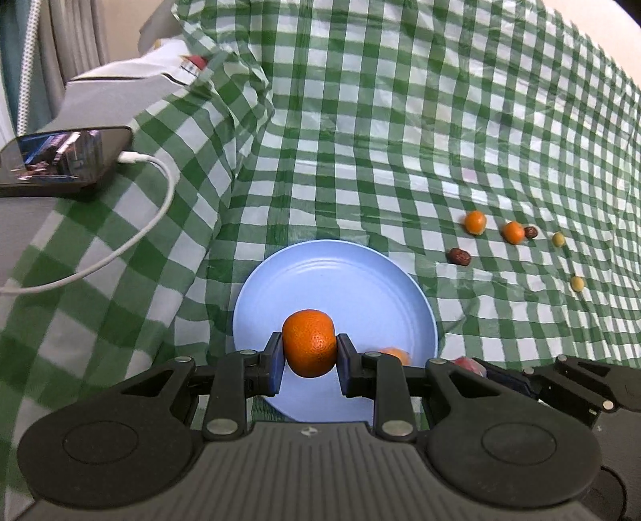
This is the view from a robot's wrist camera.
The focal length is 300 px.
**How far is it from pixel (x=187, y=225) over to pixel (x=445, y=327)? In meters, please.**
Best guess: 0.288 m.

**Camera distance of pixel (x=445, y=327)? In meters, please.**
It's 0.308 m away.

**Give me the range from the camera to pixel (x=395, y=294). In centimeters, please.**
I'd estimate 31.4 cm.

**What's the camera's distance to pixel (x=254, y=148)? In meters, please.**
0.428 m, roughly.

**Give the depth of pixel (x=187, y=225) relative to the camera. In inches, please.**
The camera is 9.8 in from pixel (x=187, y=225).

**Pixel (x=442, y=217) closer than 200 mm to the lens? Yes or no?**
no

